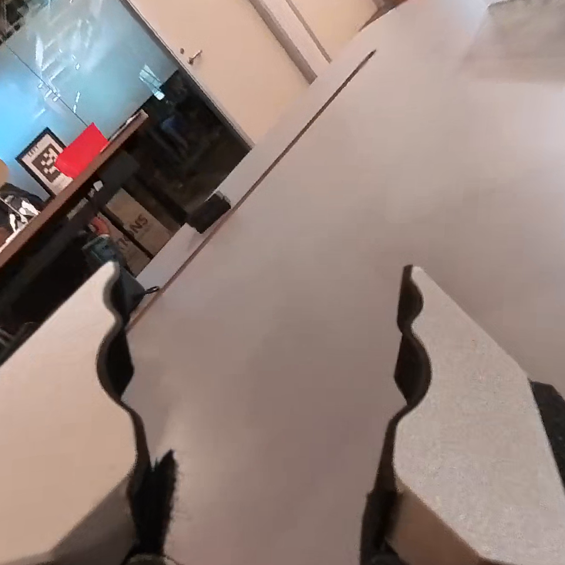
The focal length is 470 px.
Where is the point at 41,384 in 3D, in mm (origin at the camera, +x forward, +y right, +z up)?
(85, -45, -19)

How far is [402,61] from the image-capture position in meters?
0.570

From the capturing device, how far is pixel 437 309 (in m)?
0.111

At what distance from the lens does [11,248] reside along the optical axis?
1.540 metres

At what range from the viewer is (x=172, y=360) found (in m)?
0.398

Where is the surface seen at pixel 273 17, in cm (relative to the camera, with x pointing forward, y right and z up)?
(441.2, -10.1, 235.0)

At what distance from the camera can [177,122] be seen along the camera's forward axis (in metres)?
4.132

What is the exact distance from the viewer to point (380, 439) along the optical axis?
7.72 inches

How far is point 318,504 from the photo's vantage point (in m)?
0.192

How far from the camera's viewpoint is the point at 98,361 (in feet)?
0.298

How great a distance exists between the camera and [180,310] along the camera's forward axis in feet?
1.559
